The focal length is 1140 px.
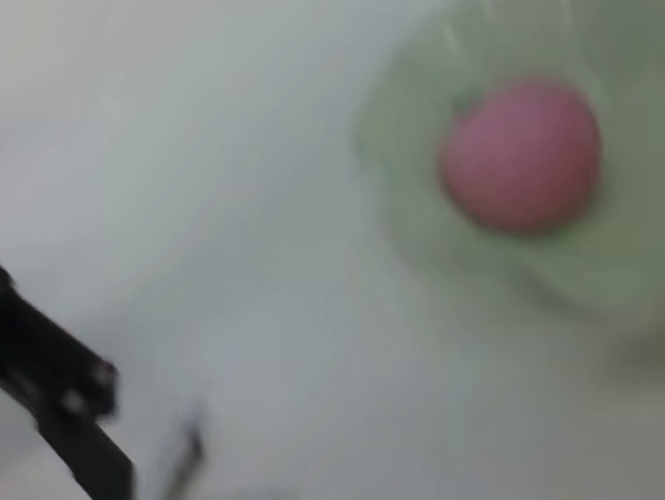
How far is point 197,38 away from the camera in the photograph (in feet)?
2.166

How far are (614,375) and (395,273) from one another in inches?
4.19

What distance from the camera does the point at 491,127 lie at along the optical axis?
0.444m

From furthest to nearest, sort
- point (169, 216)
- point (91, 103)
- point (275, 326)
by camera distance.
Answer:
point (91, 103), point (169, 216), point (275, 326)

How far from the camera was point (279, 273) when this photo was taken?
19.59 inches

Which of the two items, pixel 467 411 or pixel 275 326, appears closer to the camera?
pixel 467 411

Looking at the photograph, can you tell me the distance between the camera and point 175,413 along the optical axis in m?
0.455

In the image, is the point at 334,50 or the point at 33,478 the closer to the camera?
the point at 33,478

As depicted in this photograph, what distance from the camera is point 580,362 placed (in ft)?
1.383

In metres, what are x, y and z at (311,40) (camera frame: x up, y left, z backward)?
(0.116, 0.012, -0.629)

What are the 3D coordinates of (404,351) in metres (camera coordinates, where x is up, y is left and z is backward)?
(-0.039, -0.028, -0.447)

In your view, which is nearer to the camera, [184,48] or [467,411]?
[467,411]

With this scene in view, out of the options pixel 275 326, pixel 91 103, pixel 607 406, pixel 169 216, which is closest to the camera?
pixel 607 406

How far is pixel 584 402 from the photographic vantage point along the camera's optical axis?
1.341 ft

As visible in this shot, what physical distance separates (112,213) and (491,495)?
0.254 meters

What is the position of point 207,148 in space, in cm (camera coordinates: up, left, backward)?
(5.1, 6.3, -57.8)

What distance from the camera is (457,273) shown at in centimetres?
47.0

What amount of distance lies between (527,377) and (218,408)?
0.120 m

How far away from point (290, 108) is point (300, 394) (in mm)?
191

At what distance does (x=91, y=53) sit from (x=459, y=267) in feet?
1.014

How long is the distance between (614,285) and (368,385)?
10.4 cm

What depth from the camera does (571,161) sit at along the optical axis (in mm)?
442

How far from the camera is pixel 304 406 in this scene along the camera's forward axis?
44.0cm
